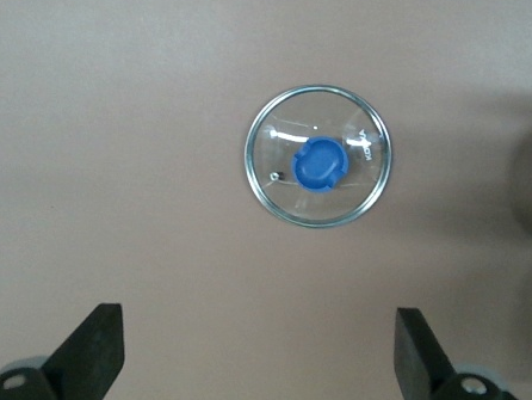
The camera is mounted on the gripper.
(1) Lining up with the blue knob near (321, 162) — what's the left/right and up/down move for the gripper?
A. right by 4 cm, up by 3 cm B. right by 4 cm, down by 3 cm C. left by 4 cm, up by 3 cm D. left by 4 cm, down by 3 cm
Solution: A. right by 4 cm, up by 3 cm
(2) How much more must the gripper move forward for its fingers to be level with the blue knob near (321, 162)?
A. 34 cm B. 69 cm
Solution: A. 34 cm
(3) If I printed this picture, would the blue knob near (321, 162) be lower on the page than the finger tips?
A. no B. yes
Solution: A. no
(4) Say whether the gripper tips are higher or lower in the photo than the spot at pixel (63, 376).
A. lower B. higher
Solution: B. higher
